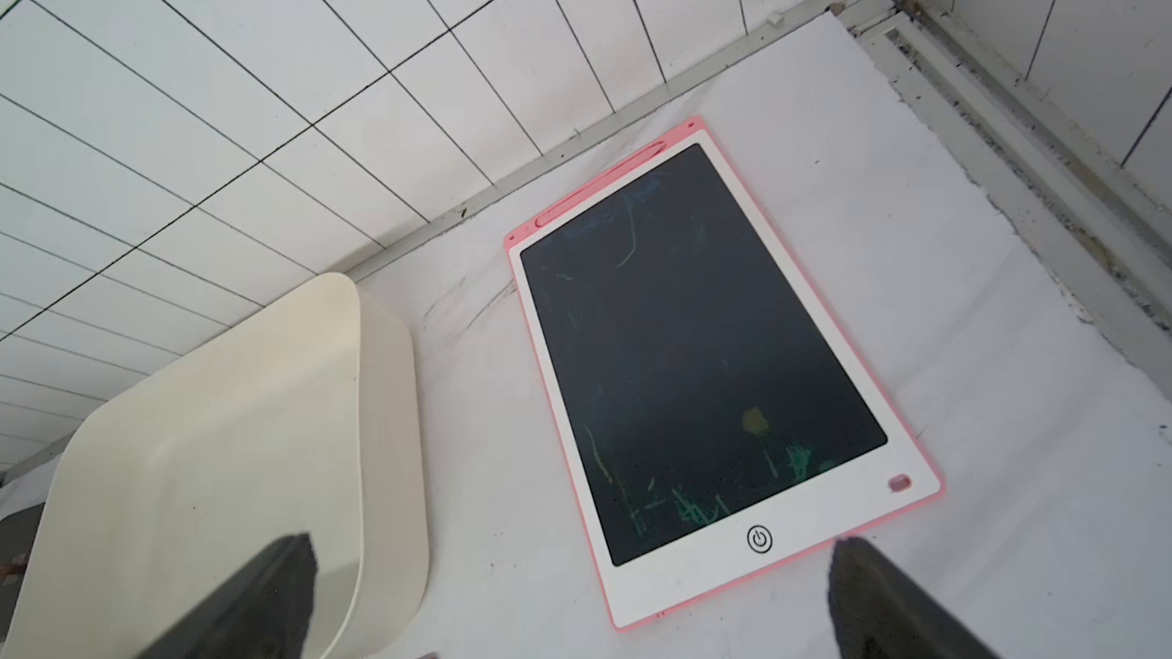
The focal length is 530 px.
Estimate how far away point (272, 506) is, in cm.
44.5
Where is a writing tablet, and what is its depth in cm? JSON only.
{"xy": [740, 449], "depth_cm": 31.0}
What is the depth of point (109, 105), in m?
0.38
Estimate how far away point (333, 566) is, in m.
0.39
